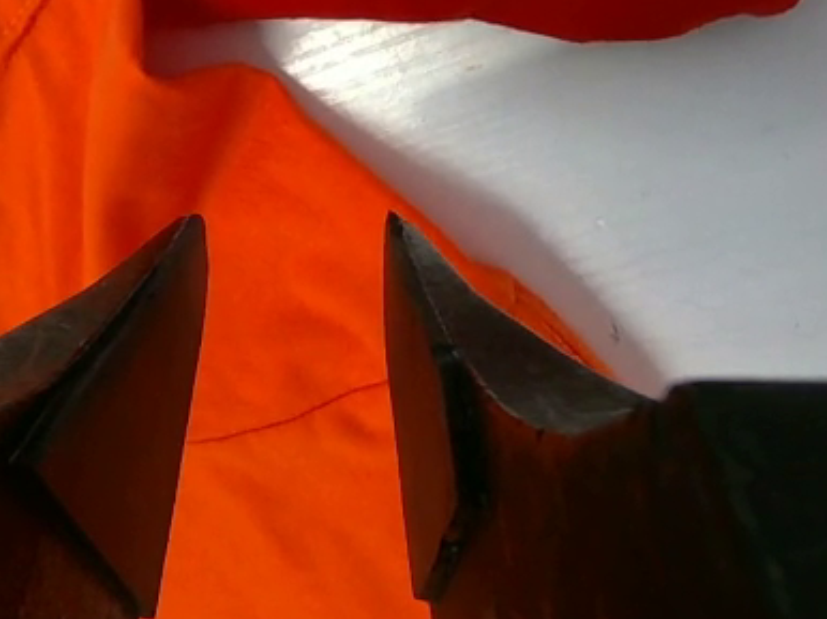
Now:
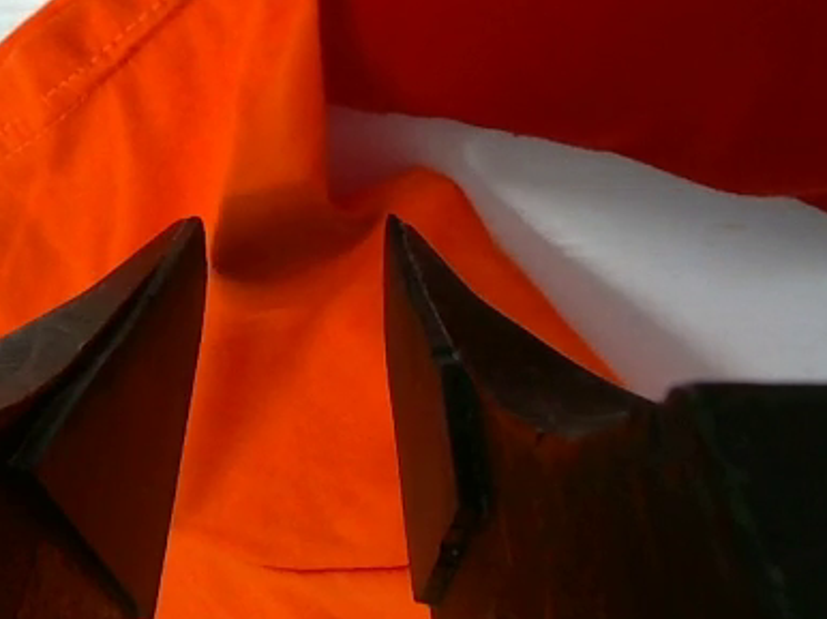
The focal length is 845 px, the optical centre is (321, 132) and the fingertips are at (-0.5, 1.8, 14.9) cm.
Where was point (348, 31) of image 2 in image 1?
out of view
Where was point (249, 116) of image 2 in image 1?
[112, 50]
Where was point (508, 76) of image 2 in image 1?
out of view
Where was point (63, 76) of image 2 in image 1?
out of view
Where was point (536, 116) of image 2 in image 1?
[299, 1]
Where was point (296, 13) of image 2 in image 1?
out of view
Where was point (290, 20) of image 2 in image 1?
out of view
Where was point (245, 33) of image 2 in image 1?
out of view
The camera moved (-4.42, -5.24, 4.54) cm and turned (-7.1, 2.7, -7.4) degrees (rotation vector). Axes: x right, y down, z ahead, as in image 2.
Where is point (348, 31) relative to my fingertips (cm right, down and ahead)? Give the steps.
Match in image 1: out of view, so can't triangulate
Depth by eye ≈ 15.2 cm
Right of the camera = (x - centre x) · depth / focal length = (348 - 321) · 15.2 / 845 = 0.5 cm
Down from the camera = (y - centre y) · depth / focal length = (31 - 132) · 15.2 / 845 = -1.8 cm
From the fingertips = (right, down, depth) - fingertips = (0.5, -1.8, 15.2) - (-0.5, 1.8, 14.9) = (1.0, -3.6, 0.3) cm
Would closing now pinch that exact spot? no
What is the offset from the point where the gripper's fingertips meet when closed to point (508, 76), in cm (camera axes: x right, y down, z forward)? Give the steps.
Match in image 1: out of view, so can't triangulate
Depth by eye ≈ 14.2 cm
Right of the camera = (x - centre x) · depth / focal length = (508 - 321) · 14.2 / 845 = 3.1 cm
Down from the camera = (y - centre y) · depth / focal length = (76 - 132) · 14.2 / 845 = -0.9 cm
From the fingertips = (right, down, depth) - fingertips = (3.1, -0.9, 14.2) - (-0.5, 1.8, 14.9) = (3.6, -2.7, -0.7) cm
Would closing now pinch that exact spot? no
